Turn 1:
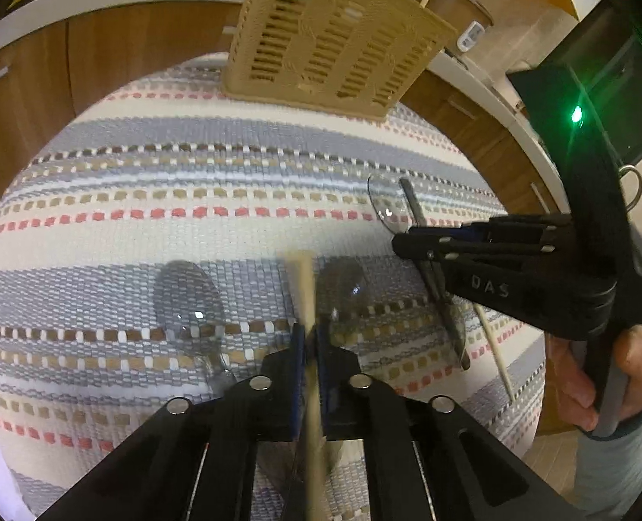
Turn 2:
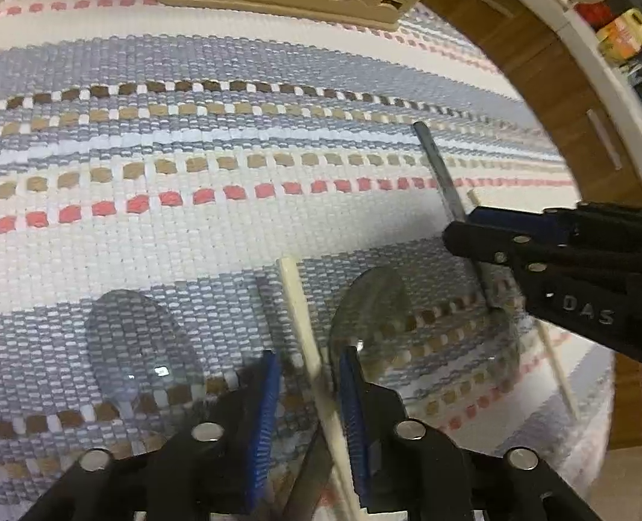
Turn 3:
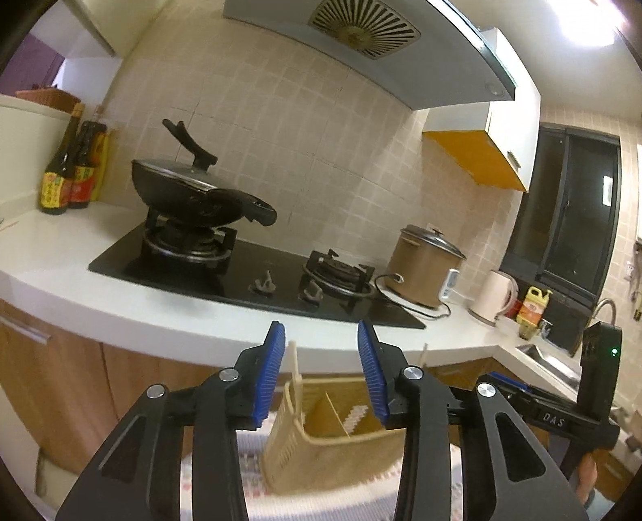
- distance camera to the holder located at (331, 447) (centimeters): 16.3
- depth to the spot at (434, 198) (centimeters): 113.2
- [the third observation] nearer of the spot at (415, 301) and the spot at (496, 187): spot at (415, 301)
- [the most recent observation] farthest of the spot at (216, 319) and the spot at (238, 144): spot at (238, 144)
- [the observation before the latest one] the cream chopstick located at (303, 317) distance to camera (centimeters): 13.6
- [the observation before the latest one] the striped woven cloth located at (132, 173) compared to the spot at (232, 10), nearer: striped woven cloth located at (132, 173)
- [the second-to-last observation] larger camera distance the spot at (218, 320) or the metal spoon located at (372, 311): metal spoon located at (372, 311)
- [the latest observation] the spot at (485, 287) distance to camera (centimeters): 101.2
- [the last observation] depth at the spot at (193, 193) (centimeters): 37.9
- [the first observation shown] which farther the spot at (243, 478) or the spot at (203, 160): spot at (203, 160)
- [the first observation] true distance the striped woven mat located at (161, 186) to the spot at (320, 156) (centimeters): 12.6
